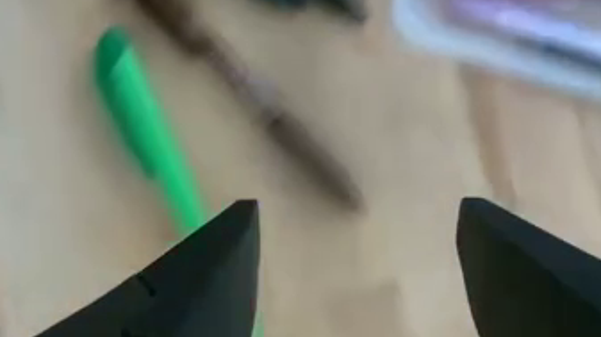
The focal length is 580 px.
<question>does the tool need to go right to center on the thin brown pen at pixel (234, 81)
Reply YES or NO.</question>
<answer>NO</answer>
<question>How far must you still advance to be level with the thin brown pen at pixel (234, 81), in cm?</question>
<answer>11.2 cm</answer>
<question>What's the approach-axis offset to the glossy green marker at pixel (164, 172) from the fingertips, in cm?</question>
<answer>8.9 cm</answer>
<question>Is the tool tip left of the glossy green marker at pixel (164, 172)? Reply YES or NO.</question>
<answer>NO</answer>
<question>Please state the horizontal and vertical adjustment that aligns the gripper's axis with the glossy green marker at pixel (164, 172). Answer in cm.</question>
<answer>left: 6.4 cm, down: 2.8 cm</answer>
